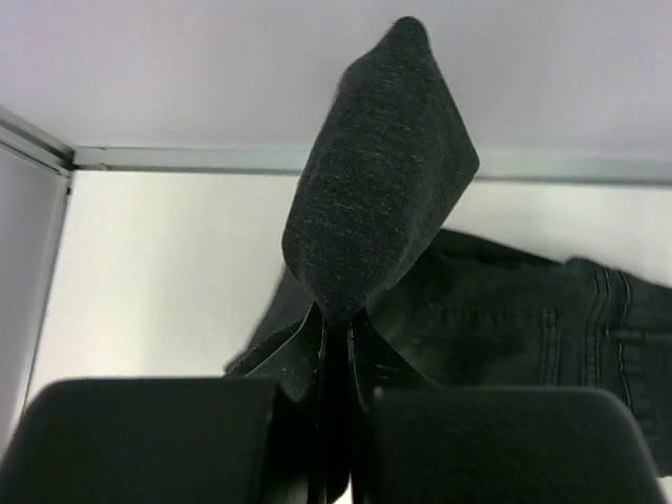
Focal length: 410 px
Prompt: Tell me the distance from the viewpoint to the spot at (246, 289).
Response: 42.8 centimeters

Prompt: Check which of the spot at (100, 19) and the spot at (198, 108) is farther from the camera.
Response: The spot at (198, 108)

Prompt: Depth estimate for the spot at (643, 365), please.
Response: 35.1 centimeters

